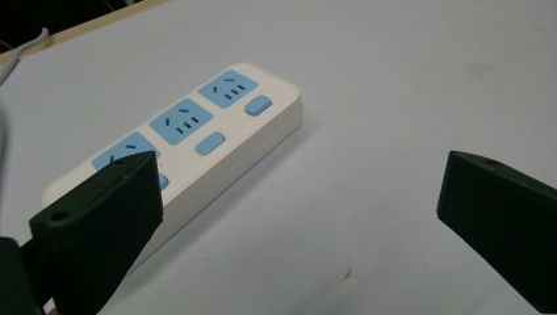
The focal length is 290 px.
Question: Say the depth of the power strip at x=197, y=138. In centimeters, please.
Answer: 17.9 cm

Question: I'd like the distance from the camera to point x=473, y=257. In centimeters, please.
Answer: 14.5 cm

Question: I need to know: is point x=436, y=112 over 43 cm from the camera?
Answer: No

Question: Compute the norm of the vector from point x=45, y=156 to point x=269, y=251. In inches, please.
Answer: 8.0 in

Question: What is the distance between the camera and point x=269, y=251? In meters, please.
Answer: 0.160 m

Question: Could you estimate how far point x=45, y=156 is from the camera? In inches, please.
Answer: 9.0 in

